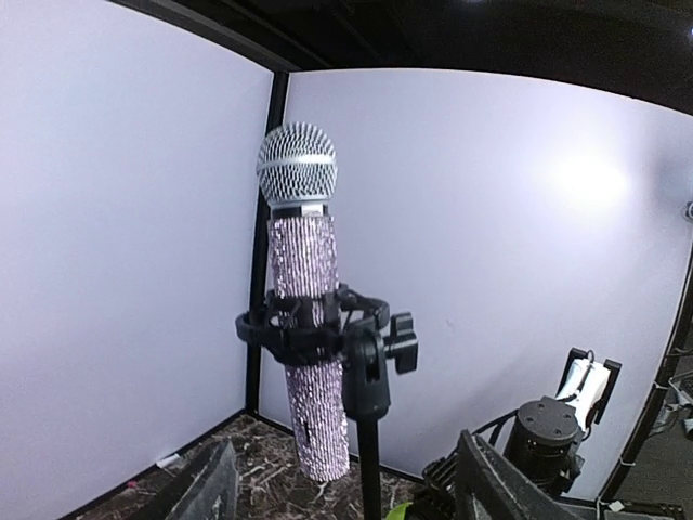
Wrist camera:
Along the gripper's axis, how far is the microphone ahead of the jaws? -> 5.3 inches
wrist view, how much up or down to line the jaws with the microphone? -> up: 2.2 inches
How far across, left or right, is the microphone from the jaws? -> left: 1.0 inches
